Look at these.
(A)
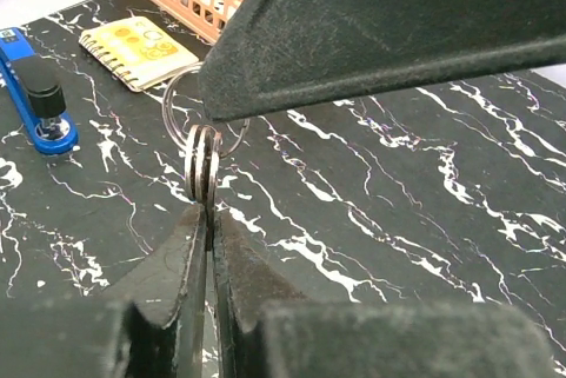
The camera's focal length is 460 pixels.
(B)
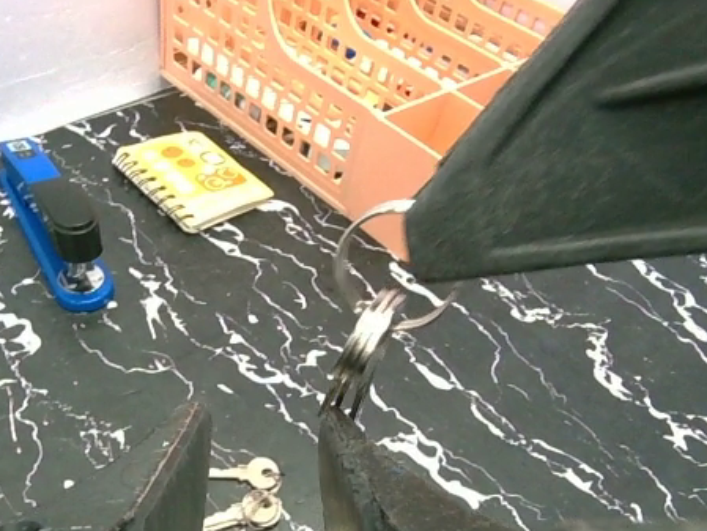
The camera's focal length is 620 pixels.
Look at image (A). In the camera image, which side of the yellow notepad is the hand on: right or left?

Right

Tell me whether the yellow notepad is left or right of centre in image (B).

Left

